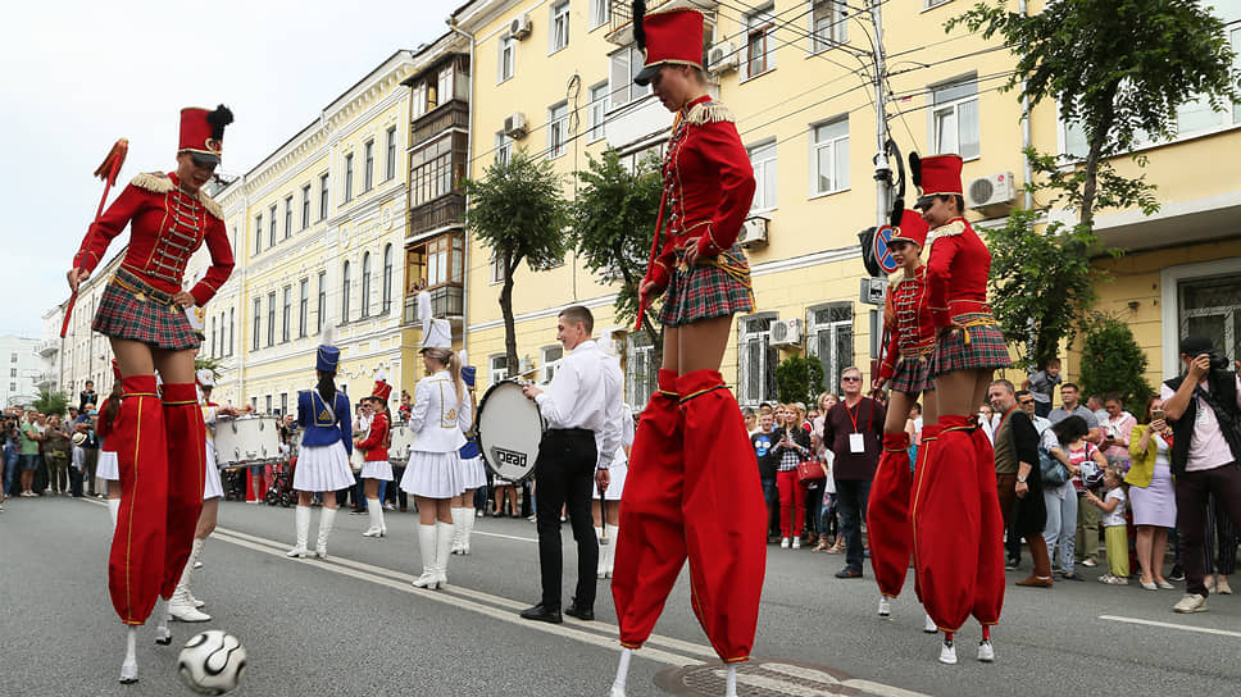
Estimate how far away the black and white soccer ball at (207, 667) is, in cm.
370.7
